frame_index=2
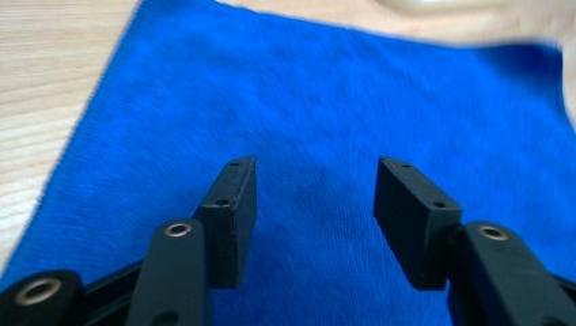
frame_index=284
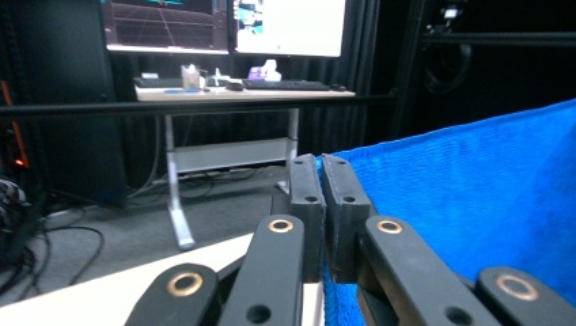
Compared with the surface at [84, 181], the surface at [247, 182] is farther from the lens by 64.2 centimetres.
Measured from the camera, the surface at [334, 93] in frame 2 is 18.5 centimetres away.
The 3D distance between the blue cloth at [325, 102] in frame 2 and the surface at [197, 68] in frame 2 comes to 7.9 centimetres.
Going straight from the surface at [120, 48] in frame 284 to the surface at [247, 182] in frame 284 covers 113.9 centimetres.
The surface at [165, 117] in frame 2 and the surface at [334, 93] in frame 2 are 10.1 centimetres apart.
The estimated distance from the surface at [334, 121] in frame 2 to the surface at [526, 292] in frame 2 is 13.3 centimetres.
